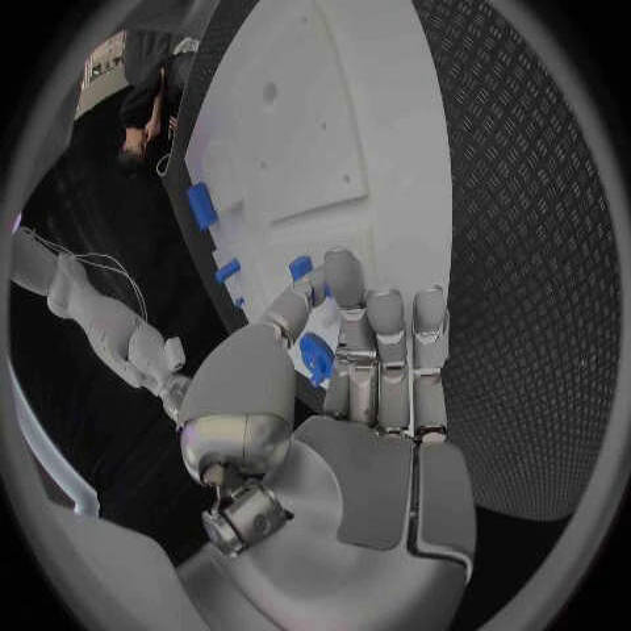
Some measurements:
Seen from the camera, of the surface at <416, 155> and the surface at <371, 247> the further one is the surface at <371, 247>.
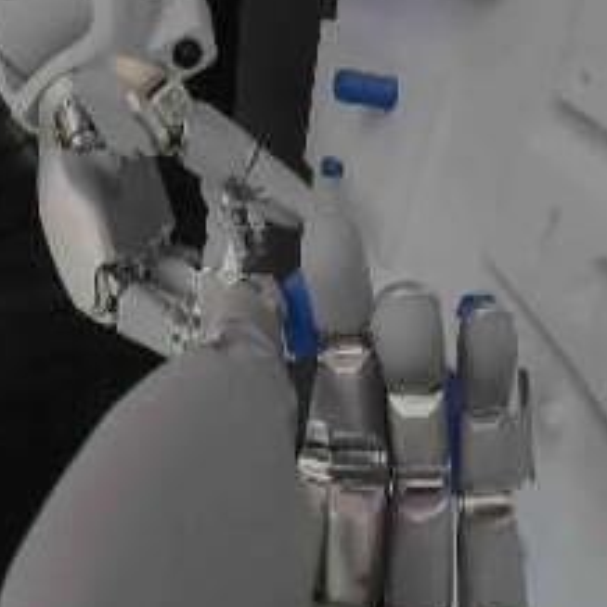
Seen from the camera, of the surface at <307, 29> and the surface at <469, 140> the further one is the surface at <307, 29>.
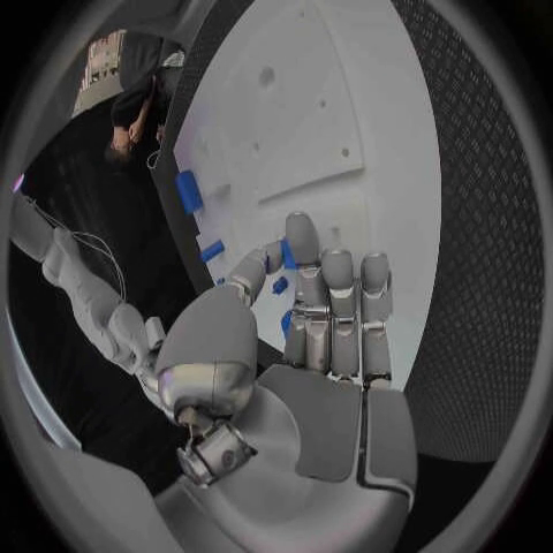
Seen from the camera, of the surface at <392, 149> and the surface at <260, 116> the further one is the surface at <260, 116>.
